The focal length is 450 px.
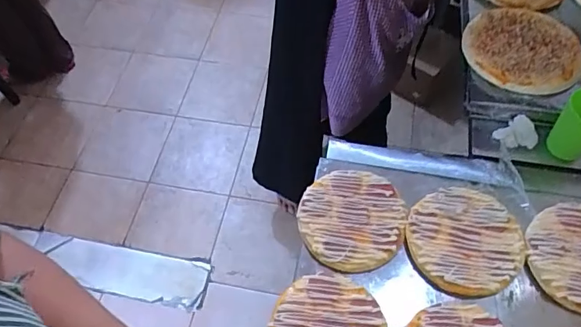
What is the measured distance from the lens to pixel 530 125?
29.73 inches

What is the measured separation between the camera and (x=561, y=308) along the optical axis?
1.945 feet

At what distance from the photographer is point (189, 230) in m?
1.51

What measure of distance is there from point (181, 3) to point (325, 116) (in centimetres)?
128.2

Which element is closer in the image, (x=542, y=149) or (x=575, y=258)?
(x=575, y=258)

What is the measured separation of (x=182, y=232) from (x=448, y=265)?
1074mm

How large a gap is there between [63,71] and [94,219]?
0.68 meters

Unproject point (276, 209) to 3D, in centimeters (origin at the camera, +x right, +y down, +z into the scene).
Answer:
(-4.6, 15.6, 152.5)

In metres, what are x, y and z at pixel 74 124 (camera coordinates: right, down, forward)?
(-0.854, -0.153, 1.790)

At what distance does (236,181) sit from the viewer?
160.2 centimetres

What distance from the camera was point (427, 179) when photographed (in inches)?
27.32

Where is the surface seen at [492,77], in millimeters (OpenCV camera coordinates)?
(345, -146, 772)

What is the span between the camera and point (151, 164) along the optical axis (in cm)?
163.2

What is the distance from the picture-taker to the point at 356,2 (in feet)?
2.76

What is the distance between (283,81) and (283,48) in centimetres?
10.3

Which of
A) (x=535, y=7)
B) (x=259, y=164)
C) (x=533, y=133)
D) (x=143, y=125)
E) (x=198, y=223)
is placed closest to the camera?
(x=533, y=133)

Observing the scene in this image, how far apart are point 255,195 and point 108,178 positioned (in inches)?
22.15

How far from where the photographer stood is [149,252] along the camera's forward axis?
1466 mm

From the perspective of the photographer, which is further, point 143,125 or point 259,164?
point 143,125

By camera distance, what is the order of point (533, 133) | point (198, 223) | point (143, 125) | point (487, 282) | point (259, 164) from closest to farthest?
point (487, 282) < point (533, 133) < point (259, 164) < point (198, 223) < point (143, 125)

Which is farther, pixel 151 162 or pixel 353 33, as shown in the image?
pixel 151 162

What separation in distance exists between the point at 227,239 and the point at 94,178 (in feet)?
1.90

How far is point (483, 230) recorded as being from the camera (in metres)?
0.63
